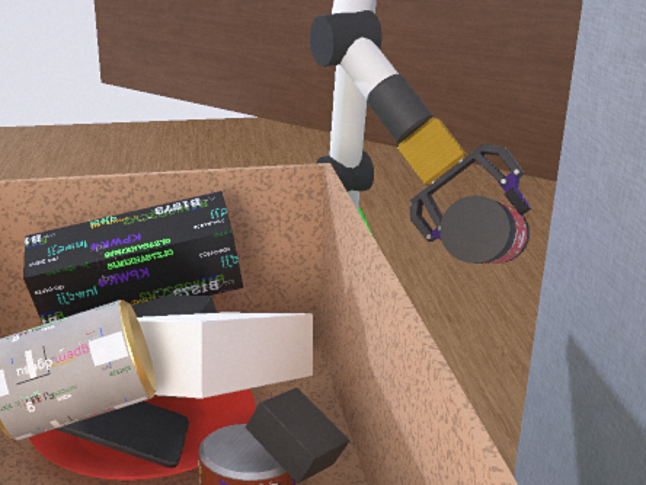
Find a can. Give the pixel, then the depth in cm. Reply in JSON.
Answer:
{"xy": [67, 370], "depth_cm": 58.2}

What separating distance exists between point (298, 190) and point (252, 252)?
8.6 centimetres

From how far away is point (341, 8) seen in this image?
0.978m

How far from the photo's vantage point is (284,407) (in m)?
0.737

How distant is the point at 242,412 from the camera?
0.862 meters

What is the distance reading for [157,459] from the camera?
2.544 ft

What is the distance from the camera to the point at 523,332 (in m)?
2.885

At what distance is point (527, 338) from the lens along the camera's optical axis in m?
2.851

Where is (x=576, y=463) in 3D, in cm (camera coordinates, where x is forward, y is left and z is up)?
(142.3, -38.8, -34.3)

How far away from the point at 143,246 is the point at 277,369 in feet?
0.602

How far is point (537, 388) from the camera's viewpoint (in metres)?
1.585

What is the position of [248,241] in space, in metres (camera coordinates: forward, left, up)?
(0.961, 0.081, 0.002)

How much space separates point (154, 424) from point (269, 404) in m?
0.141

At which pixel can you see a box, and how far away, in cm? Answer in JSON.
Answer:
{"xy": [227, 351], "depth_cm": 67.1}

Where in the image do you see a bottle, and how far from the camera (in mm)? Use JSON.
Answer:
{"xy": [483, 230], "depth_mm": 810}

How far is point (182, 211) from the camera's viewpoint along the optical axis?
857mm
